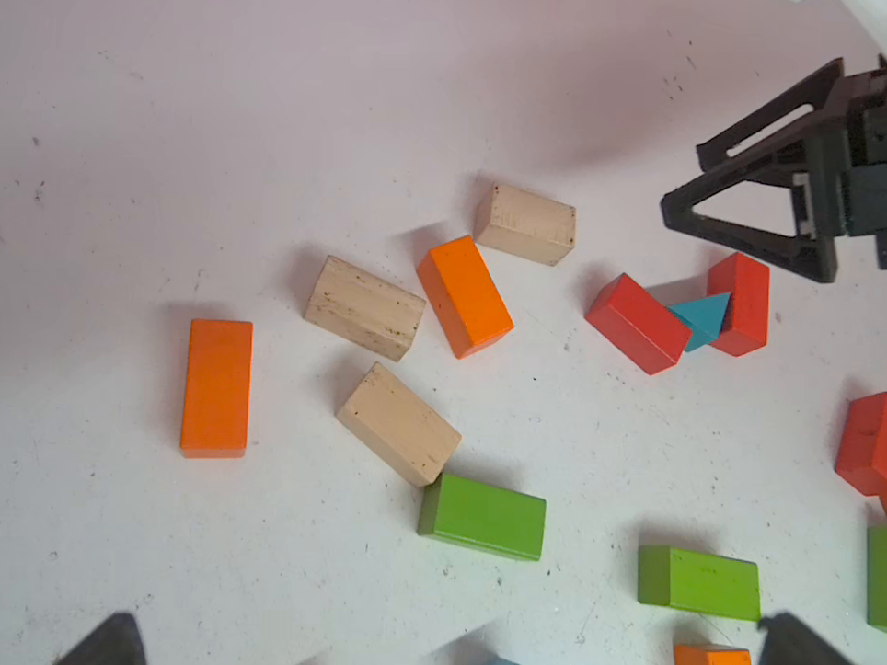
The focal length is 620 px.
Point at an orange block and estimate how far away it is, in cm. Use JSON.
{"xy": [221, 340], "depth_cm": 30.3}
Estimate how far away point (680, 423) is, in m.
0.405
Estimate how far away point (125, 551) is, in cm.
28.7
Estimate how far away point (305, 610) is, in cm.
30.1
